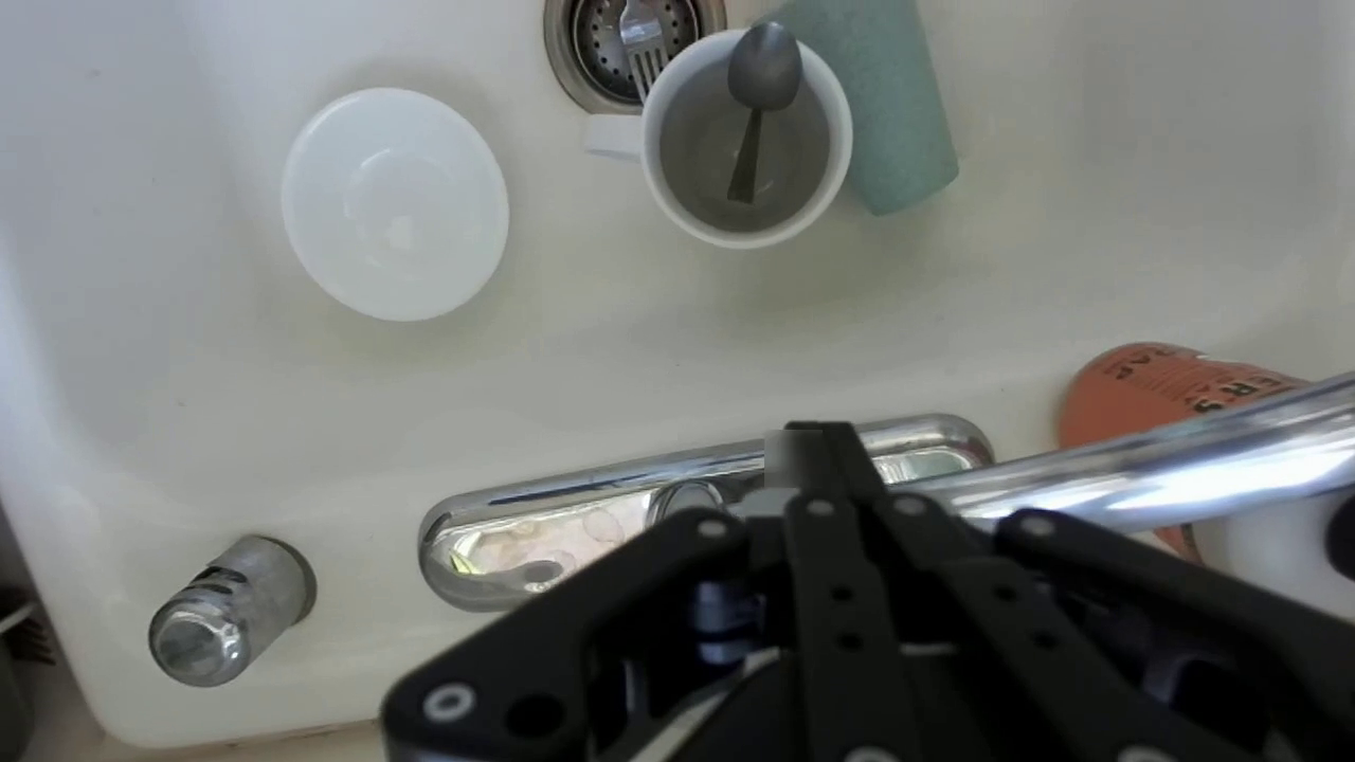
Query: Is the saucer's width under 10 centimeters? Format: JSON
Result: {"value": false}
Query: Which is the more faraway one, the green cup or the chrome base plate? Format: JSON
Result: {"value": "green cup"}
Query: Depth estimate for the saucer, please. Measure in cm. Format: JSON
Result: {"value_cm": 48.7}
